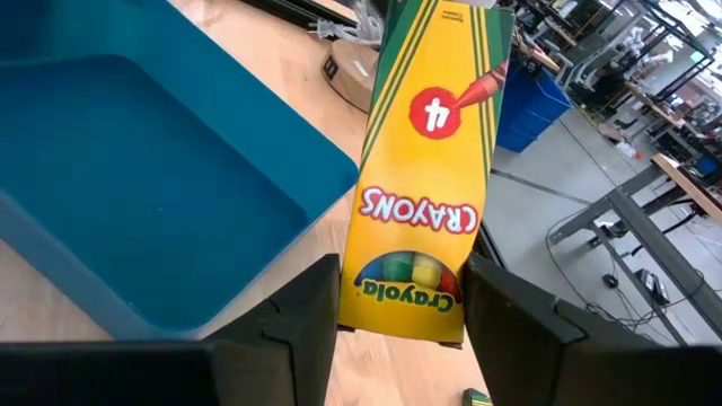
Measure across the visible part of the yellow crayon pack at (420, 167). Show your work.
Actual size ≈ 3.5 cm
Endpoints: (361, 158), (486, 179)
Size in pixels = √((486 - 361)² + (179 - 158)²) = 127 px
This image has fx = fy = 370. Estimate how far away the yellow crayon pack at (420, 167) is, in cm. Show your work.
Distance = focal length × actual size / size in pixels = 370 × 3.5 / 127 = 10.2 cm
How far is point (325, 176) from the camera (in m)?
0.302
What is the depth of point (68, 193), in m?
0.226
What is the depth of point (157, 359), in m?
0.035
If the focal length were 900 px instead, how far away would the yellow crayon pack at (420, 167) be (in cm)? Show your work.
Distance = focal length × actual size / size in pixels = 900 × 3.5 / 127 = 24.8 cm
